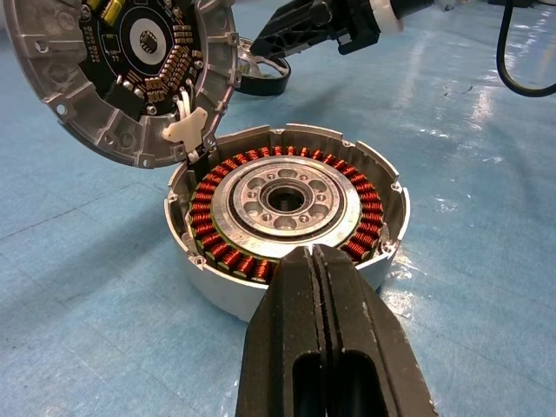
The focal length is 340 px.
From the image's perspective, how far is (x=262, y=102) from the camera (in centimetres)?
27.0

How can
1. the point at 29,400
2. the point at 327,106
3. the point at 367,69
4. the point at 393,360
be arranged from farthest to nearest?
1. the point at 367,69
2. the point at 327,106
3. the point at 29,400
4. the point at 393,360

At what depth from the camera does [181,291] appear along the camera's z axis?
138 mm

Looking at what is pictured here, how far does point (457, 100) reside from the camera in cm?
28.1

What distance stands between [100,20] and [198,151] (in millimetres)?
58

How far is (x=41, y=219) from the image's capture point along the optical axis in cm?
16.6

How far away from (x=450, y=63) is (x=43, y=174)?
37.0 cm

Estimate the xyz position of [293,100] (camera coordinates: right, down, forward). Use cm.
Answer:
(1.1, -9.2, 27.4)

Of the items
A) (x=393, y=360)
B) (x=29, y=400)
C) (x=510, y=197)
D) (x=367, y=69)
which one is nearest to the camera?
(x=393, y=360)

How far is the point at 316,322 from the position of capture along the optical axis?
0.223 feet

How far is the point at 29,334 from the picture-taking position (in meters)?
0.12

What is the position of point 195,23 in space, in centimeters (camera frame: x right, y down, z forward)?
(-3.5, -8.0, 14.3)

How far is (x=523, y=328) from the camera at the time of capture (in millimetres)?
128

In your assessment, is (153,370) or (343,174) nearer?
(153,370)

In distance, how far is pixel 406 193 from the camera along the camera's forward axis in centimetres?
13.4

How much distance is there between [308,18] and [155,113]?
0.441 feet

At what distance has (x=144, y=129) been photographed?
13.0 cm

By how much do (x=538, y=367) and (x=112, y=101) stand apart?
0.566ft

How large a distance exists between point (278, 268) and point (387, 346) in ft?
0.11

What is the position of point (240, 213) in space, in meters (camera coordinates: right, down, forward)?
(-0.015, -0.001, 0.130)

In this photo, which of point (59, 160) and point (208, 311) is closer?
point (208, 311)

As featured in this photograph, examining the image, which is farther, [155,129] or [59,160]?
[59,160]

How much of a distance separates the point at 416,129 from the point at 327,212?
14.7 centimetres
